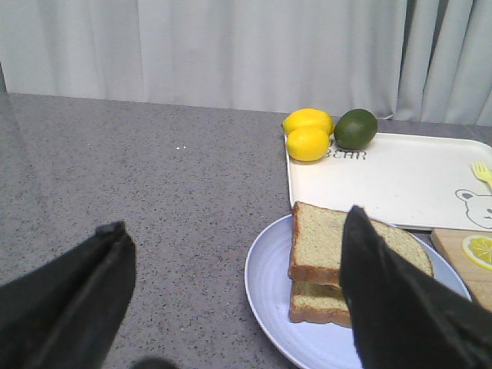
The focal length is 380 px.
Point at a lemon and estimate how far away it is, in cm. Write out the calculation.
Location: (308, 142)
Edges: (286, 144), (329, 144)
Span in the image = 329 - 286 = 43 px
True span ≈ 7.0 cm
Distance = focal length · true span / span in the image = 380 · 7.0 / 43 = 61.9 cm
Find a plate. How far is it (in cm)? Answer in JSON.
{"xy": [313, 346], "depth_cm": 35.0}
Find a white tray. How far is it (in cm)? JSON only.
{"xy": [413, 182], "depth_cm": 59.2}
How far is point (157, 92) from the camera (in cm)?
78.3
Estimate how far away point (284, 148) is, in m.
0.667
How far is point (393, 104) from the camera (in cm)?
77.8
